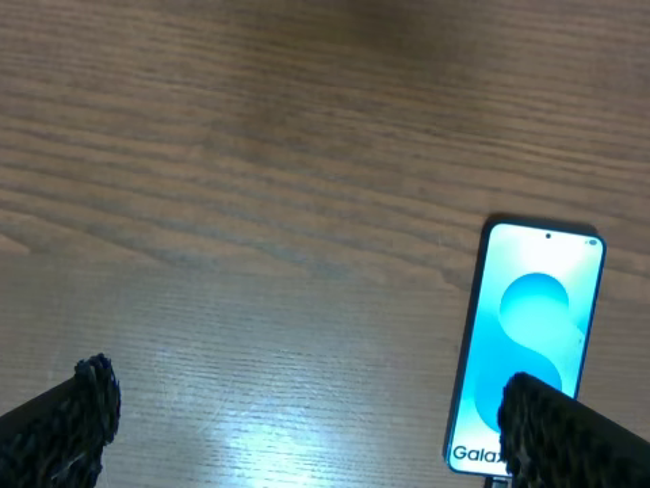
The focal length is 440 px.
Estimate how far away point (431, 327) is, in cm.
26.8
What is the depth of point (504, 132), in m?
0.261
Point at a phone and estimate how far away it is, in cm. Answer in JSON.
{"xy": [539, 269], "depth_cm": 26.0}
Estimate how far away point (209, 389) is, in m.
0.261
